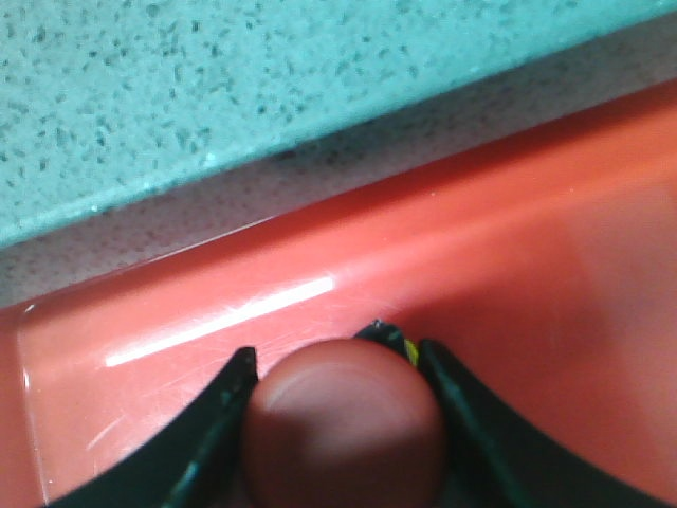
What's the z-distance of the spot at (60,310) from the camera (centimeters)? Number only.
19.8

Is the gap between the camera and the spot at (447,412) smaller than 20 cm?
Yes.

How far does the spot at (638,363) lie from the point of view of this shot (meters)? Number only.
0.165

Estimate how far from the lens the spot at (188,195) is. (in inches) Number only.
4.3

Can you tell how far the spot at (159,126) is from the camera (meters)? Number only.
0.106

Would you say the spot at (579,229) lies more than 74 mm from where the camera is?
Yes.

